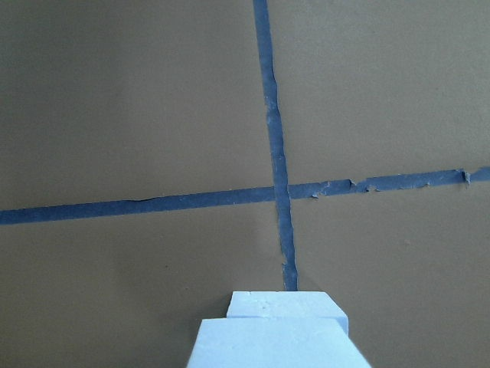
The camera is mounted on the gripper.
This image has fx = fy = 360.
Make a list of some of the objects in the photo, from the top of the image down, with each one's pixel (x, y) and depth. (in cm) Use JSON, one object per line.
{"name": "blue tape strip", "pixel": [265, 45], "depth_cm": 25.2}
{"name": "blue tape strip", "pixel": [455, 176], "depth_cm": 24.6}
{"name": "blue tape strip", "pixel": [263, 194], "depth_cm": 24.4}

